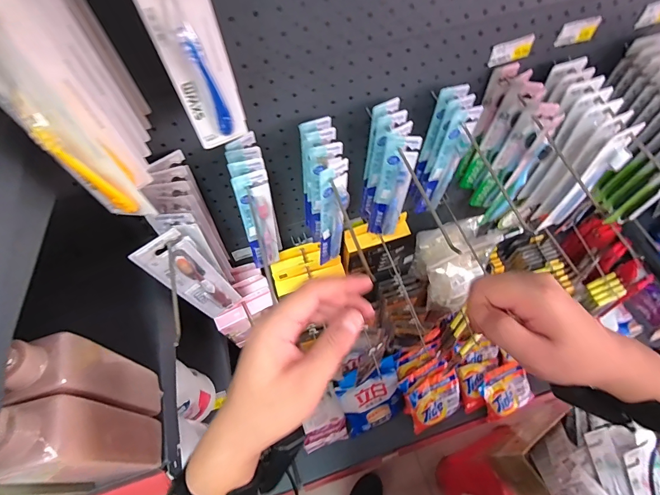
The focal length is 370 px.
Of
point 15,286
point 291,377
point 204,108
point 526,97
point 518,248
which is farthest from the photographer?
point 518,248

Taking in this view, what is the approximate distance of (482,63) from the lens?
1.685ft

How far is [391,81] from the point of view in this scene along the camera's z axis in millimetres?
495

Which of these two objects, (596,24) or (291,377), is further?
(596,24)

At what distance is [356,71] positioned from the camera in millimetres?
464

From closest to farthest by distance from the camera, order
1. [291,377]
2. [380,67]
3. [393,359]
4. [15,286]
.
1. [291,377]
2. [15,286]
3. [380,67]
4. [393,359]

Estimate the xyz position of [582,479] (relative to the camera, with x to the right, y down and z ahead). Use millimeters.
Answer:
(473, 434, 679)

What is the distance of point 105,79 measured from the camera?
0.323 m

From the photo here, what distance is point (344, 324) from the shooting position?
26.9cm

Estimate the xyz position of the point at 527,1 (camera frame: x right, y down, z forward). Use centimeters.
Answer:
(24.6, -30.7, 45.6)

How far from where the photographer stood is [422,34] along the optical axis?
1.485ft

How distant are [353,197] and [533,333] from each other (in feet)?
1.386

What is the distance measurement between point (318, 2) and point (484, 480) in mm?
1623

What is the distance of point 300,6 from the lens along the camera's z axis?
15.39 inches

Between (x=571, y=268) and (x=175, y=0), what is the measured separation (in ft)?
3.521

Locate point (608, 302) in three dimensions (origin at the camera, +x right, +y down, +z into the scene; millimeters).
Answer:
(738, 147, 963)

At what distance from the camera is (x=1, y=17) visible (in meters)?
0.213

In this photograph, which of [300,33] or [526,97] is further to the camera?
[526,97]

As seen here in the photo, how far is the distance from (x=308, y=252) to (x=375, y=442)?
97.8 cm

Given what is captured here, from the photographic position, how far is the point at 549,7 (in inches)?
18.41

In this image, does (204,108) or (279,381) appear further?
(204,108)

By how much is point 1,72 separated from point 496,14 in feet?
1.651

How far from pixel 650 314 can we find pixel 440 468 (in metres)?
0.945
